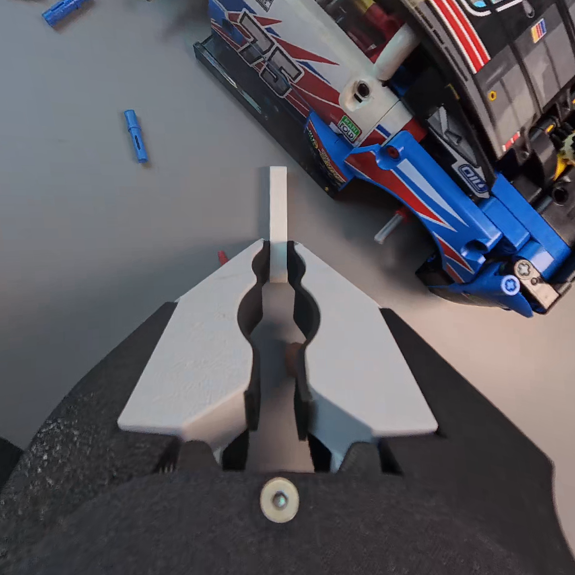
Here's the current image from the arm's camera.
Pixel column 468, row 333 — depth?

I'd say 0.169 m.

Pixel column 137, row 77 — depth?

I'd say 0.148 m.

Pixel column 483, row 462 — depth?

I'd say 0.060 m.

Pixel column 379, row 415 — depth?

I'd say 0.068 m.

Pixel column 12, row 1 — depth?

I'd say 0.140 m.

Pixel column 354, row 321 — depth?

I'd say 0.091 m.

